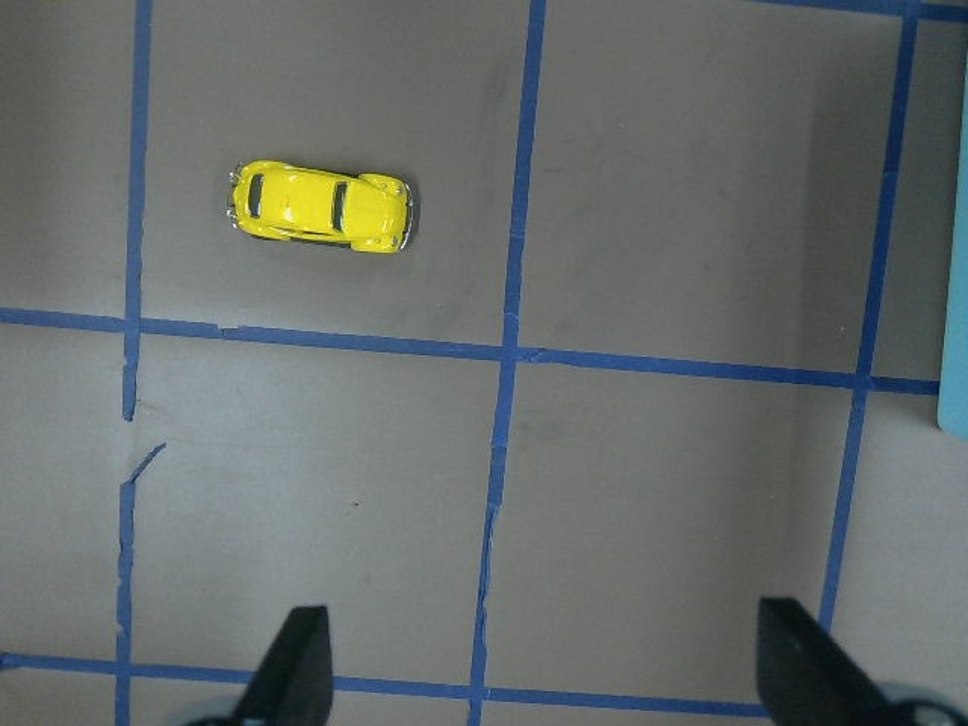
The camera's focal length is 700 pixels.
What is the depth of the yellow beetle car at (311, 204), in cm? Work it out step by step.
Real size ~ 11.3 cm
Endpoints: (229, 194), (412, 218)
Size in pixels = sqrt((412 - 229)**2 + (218 - 194)**2) = 185 px
Distance from the camera = focal length * real size / size in pixels = 700 * 11.3 / 185 = 42.8 cm
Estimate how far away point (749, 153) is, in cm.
45.0
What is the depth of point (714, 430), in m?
0.473
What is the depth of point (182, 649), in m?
0.484
